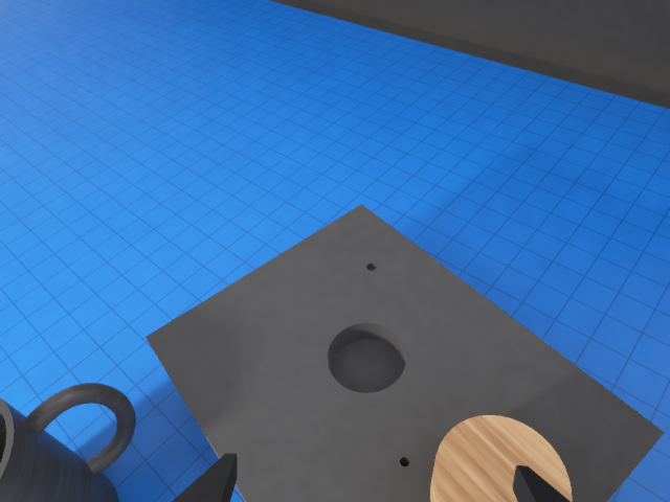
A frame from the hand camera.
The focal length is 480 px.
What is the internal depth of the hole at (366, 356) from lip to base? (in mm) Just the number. 17
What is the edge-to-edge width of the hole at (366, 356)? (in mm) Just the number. 42
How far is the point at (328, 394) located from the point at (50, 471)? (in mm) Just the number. 132
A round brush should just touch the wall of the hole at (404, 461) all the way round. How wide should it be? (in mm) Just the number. 4
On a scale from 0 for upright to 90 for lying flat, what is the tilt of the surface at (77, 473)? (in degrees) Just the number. 0
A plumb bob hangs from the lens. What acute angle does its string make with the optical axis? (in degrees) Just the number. 43
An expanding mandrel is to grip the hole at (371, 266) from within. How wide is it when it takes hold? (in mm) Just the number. 6
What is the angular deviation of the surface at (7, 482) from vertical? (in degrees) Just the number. 0
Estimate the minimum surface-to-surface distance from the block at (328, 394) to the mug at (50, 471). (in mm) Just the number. 24
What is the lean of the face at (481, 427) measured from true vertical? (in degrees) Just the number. 90
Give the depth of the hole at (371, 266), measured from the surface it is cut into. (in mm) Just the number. 5
